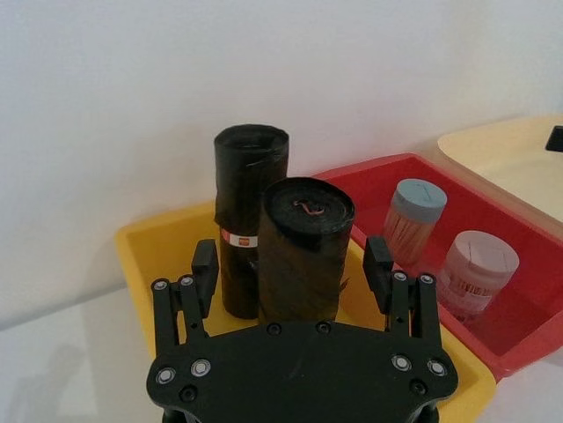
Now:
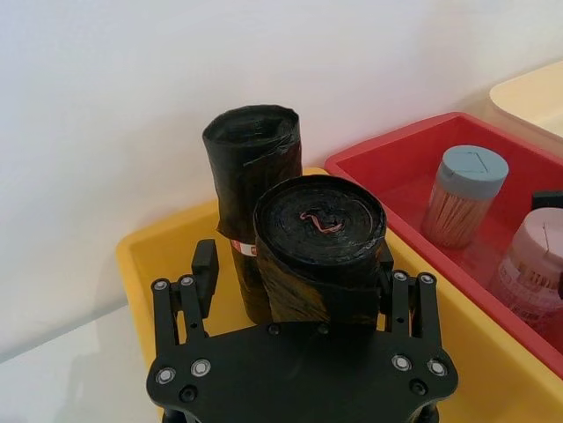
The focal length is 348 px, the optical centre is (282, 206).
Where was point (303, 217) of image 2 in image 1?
[296, 203]
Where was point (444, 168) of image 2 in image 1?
[398, 195]
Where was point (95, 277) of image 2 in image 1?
[87, 263]
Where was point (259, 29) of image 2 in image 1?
[258, 67]
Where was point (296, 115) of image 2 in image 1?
[287, 135]
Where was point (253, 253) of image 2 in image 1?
[241, 244]
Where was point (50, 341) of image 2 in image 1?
[34, 321]
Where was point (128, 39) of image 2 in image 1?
[156, 61]
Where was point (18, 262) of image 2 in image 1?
[22, 239]
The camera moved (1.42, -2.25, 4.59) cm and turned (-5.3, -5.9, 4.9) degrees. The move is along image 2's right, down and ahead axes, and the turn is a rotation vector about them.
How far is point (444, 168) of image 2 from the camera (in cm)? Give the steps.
In image 1: (398, 195)
Lens distortion: small
Corrected for the turn = (398, 195) rotated by (5.3, 5.9, -4.9) degrees = (438, 149)
Disparity in y = 149 - 168 = -19 px
Pixels from centre = 149 - 206 = -57 px
Depth = (focal length * move down - pixels from centre * move ahead) / disparity = (348 * (-2.25) - (-57) * 4.59) / (-19) = (-783 - (-261.63)) / (-19) = -521.37 / (-19) = 27.4 cm
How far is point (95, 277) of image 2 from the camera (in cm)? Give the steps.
In image 1: (87, 263)
Lens distortion: small
Corrected for the turn = (87, 263) rotated by (5.3, 5.9, -4.9) degrees = (137, 242)
Disparity in x = 137 - 95 = 42 px
Pixels from centre = 137 - 282 = -145 px
Depth = (focal length * move right - pixels from centre * move ahead) / disparity = (348 * 1.42 - (-145) * 4.59) / 42 = (494.16 - (-665.55)) / 42 = 1159.71 / 42 = 27.6 cm
